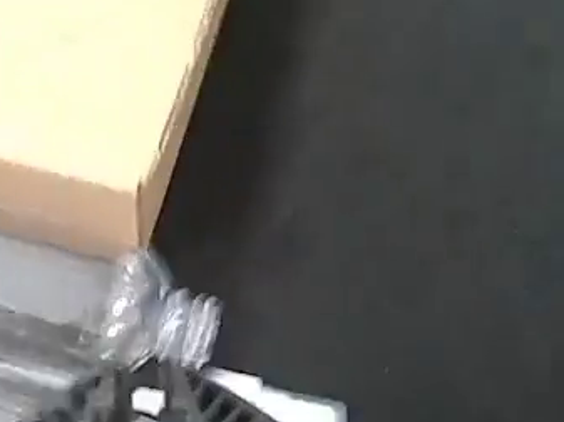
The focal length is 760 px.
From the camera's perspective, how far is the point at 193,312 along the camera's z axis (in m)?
0.202

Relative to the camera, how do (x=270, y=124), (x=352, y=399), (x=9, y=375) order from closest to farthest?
1. (x=9, y=375)
2. (x=352, y=399)
3. (x=270, y=124)

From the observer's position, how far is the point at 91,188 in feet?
0.596

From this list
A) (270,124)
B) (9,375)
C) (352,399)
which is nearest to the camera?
(9,375)

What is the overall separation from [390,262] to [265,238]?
0.041m

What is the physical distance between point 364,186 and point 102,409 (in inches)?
6.33

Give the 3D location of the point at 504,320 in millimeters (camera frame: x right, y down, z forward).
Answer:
(69, 35, 245)

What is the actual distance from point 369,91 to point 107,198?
0.405 ft

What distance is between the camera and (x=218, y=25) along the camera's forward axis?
276 mm

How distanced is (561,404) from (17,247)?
165mm

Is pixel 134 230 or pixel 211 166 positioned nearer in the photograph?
pixel 134 230

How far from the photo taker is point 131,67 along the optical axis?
267mm

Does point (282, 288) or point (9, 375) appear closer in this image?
point (9, 375)

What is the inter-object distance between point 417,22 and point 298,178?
7.9 centimetres

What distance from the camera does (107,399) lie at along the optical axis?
0.115 meters

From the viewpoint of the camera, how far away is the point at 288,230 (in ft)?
0.815

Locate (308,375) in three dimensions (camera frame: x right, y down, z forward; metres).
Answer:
(0.008, 0.050, 0.228)

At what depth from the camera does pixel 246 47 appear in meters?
0.278

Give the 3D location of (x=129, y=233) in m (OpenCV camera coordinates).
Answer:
(-0.040, 0.006, 0.196)

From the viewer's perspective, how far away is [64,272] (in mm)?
190

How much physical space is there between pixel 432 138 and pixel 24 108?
0.459 ft

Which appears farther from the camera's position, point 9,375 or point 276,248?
point 276,248

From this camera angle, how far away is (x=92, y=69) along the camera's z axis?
265 mm
